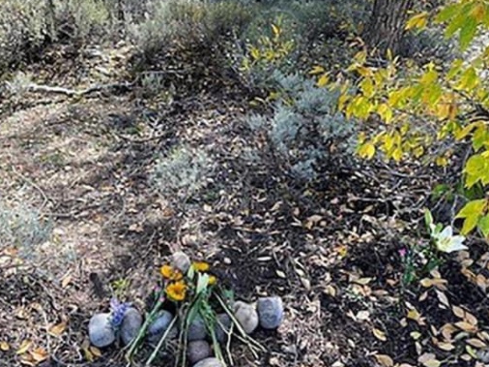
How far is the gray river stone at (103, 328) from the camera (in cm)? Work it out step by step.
Edges: (101, 312), (101, 349)
Real size: about 14.4 cm
Apparent size = 349 - 312 = 37 px
Focal length: about 410 px
Depth = focal length * real size / apparent size = 410 * 14.4 / 37 = 159.6 cm
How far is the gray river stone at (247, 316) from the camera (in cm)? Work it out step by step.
Edges: (241, 301), (249, 335)
Real size: about 14.3 cm
Apparent size = sqrt((249 - 241)^2 + (335 - 301)^2) = 35 px
Depth = focal length * real size / apparent size = 410 * 14.3 / 35 = 167.5 cm
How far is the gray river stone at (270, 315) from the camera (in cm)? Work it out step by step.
Edges: (270, 296), (270, 330)
Real size: about 14.2 cm
Apparent size = 330 - 296 = 34 px
Depth = focal length * real size / apparent size = 410 * 14.2 / 34 = 171.2 cm
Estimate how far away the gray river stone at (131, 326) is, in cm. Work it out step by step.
Edges: (135, 308), (124, 345)
Real size: about 15.6 cm
Apparent size = sqrt((135 - 124)^2 + (345 - 308)^2) = 39 px
Depth = focal length * real size / apparent size = 410 * 15.6 / 39 = 164.0 cm
